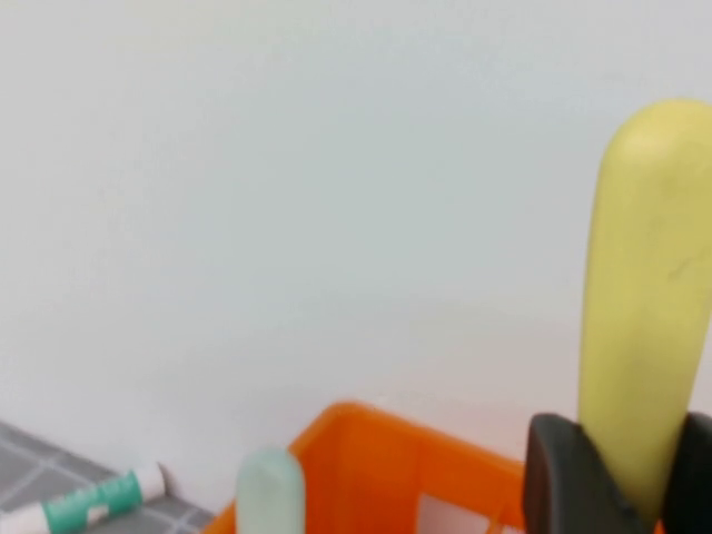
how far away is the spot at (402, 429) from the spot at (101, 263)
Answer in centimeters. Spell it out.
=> eighteen centimetres
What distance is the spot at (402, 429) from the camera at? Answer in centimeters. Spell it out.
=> twenty-seven centimetres
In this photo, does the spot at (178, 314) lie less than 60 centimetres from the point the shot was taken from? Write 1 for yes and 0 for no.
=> 1
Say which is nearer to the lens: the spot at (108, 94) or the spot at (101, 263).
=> the spot at (108, 94)
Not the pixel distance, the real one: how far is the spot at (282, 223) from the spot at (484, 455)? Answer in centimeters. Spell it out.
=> twelve centimetres
